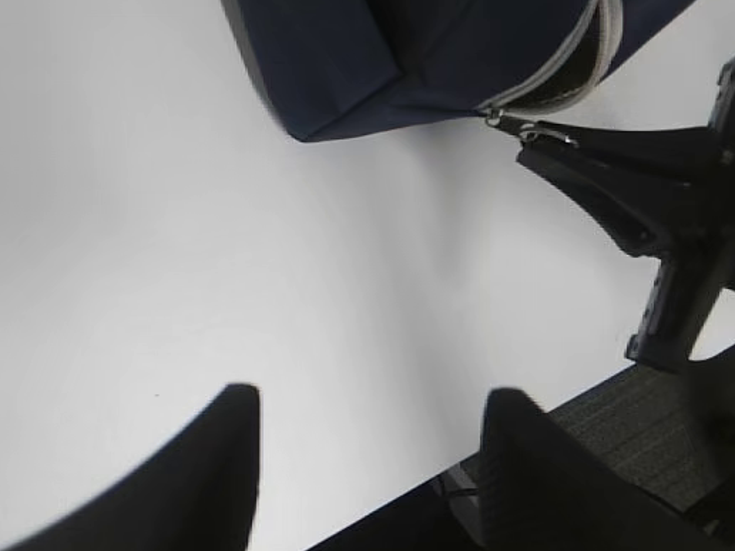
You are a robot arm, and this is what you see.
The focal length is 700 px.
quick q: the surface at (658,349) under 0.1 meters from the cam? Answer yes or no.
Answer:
No
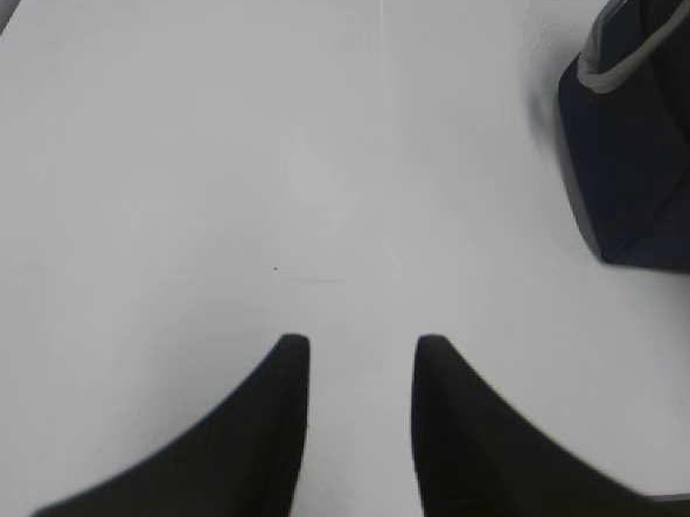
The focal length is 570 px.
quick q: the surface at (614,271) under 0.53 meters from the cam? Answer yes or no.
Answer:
Yes
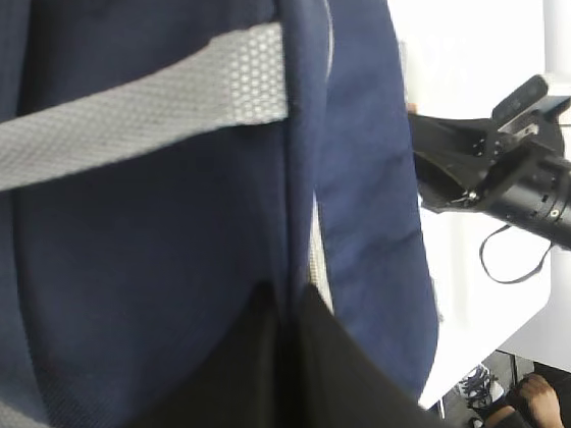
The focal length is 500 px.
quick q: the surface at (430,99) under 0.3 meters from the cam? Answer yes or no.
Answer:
No
